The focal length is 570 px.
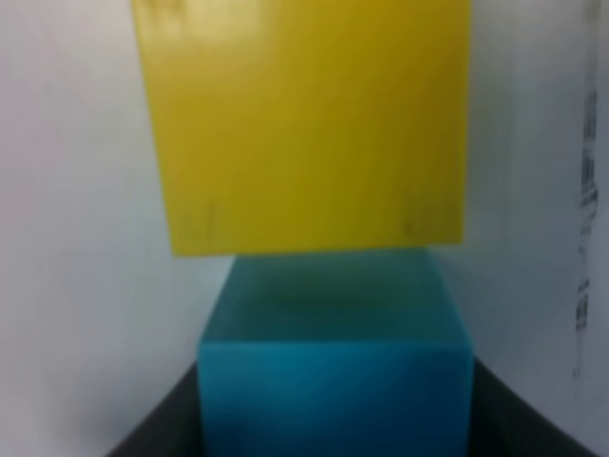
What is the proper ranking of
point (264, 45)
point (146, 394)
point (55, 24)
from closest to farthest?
point (264, 45) < point (55, 24) < point (146, 394)

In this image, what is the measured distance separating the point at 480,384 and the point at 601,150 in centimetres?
5.6

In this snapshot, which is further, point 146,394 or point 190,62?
point 146,394

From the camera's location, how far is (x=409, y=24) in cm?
7.5

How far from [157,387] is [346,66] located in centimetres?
9.6

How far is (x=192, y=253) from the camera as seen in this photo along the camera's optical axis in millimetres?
85

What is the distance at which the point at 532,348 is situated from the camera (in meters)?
0.134

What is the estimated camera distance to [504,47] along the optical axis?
0.113 metres

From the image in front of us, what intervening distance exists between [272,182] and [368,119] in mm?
16

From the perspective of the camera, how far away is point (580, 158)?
11.9cm

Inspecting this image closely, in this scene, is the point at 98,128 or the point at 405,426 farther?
the point at 98,128

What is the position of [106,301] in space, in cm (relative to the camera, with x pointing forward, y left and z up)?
(13.2, 4.5, -1.7)

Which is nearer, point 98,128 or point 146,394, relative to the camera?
point 98,128

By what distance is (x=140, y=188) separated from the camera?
123mm

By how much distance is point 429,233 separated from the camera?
0.272 ft

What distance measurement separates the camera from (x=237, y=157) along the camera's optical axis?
0.080 meters

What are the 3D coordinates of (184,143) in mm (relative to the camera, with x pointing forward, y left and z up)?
(80, 16, 12)

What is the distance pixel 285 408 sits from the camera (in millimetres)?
91

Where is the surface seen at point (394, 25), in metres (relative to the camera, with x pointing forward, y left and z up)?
(0.075, -0.012, 0.026)

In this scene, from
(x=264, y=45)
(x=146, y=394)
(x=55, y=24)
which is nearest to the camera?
(x=264, y=45)

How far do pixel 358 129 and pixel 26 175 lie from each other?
79 mm
